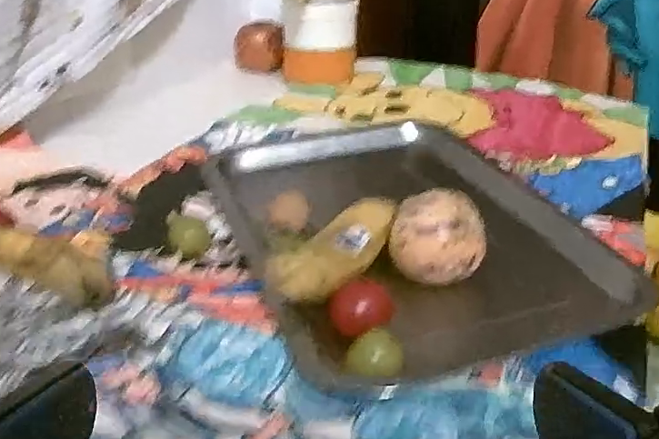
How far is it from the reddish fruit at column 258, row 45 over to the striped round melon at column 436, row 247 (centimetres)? My estimate is 48.1 cm.
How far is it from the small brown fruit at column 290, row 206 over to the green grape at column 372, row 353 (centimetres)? My estimate is 15.2 cm.
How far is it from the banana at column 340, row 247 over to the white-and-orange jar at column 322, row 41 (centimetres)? My estimate is 40.6 cm.
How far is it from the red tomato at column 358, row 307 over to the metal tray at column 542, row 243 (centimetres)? My estimate is 15.4 cm.
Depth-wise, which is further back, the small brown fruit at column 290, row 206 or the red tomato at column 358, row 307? My answer is the small brown fruit.
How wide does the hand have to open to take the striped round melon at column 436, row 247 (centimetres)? Around 5.4 cm, I'd say.
